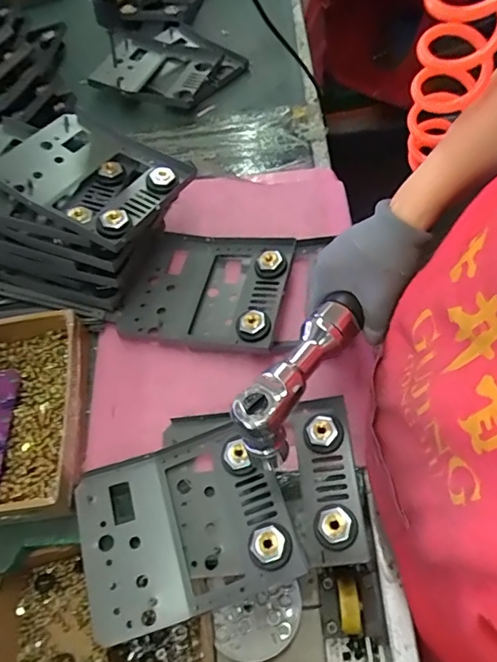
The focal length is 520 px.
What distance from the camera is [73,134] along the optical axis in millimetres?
628

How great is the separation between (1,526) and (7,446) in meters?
0.08

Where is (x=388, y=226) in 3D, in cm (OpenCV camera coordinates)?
(11.3, -8.5, 42.1)

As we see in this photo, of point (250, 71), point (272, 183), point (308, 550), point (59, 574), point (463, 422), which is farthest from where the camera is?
point (250, 71)

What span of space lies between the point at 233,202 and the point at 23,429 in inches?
15.08

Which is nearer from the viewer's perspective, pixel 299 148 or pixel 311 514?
pixel 311 514

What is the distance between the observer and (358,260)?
42.8 cm

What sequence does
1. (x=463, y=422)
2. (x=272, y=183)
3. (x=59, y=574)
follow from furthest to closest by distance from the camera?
(x=272, y=183)
(x=59, y=574)
(x=463, y=422)

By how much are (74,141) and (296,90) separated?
14.33 inches

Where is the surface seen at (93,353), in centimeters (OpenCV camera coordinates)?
(-18.1, 2.6, 60.4)

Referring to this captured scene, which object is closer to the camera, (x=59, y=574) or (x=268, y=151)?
(x=59, y=574)

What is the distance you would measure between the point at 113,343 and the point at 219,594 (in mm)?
295

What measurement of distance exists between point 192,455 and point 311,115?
0.53 m

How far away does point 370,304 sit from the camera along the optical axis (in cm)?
41.7

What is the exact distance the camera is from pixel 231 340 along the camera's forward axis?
0.57m

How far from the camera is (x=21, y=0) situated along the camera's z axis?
105.7cm

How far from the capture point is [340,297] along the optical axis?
432mm

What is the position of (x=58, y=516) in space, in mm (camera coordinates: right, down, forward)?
(-184, 180, 502)

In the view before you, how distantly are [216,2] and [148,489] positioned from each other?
0.87 metres

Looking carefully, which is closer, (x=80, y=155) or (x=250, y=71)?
(x=80, y=155)

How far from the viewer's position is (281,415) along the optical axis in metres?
0.38

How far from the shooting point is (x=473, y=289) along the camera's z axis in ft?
0.88

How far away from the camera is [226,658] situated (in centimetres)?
50.3
